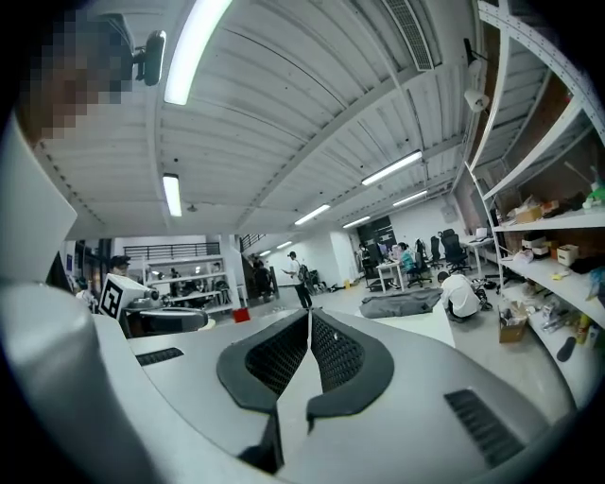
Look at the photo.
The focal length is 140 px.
How far would I have to move to get from the spot at (x=237, y=119) to the grey garment located at (x=402, y=303) in a straight line (cm)? -> 234 centimeters
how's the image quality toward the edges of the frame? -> Fisheye distortion, dark vignetted corners
Okay, the grey garment located at (x=402, y=303) versus the spot at (x=295, y=170): which one's closer to the camera? -> the grey garment located at (x=402, y=303)
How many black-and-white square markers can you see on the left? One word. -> One
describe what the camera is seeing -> A fisheye view over a grey gripper with black ridged pads, looking into a workshop-style office with people, desks, chairs and cluttered shelves under strip lights.
From where the camera stands, is the spot at (x=189, y=292) or the spot at (x=225, y=183) closer? -> the spot at (x=225, y=183)
